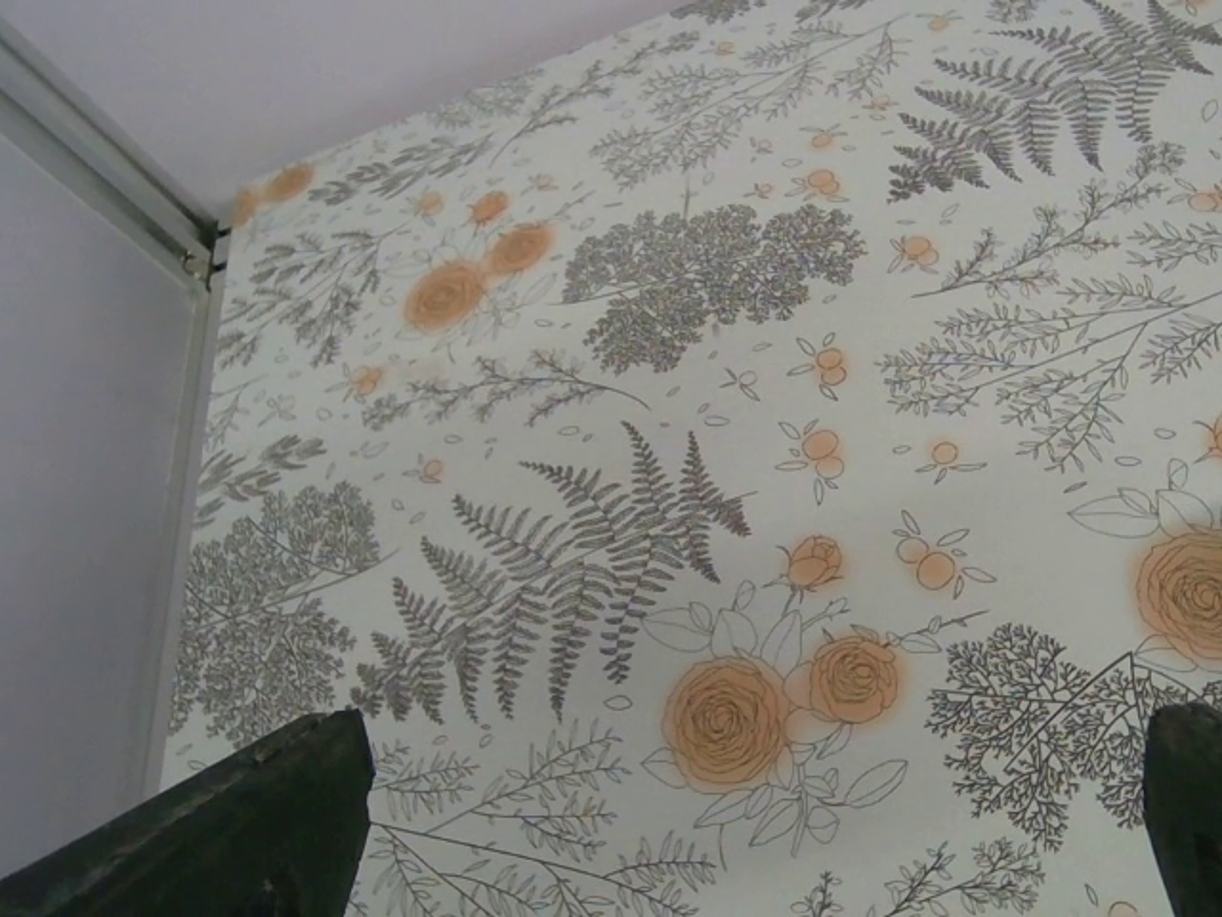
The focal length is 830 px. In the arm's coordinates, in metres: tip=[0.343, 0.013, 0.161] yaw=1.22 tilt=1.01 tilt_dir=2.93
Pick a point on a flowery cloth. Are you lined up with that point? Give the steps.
Flowery cloth: pixel (877, 373)
Spot straight below the gripper: (881, 874)
Offset right in the image ~ 0.014 m
Offset up in the image ~ 0.163 m
Image right, in the arm's axes = (cos(yaw), sin(yaw)) = (cos(1.22), sin(1.22)) = (0.344, 0.939)
Image up, in the arm's axes = (-sin(yaw), cos(yaw)) = (-0.939, 0.344)
Move = offset right * image right + offset up * image up = 0.014 * (0.344, 0.939) + 0.163 * (-0.939, 0.344) = (-0.148, 0.069) m
Target = tip + move = (0.343, 0.013) + (-0.148, 0.069) = (0.195, 0.082) m
Distance to move = sqrt((-0.148)**2 + 0.069**2) = 0.163 m
Lined up (within 0.02 m)? 0.163 >= 0.02, so no
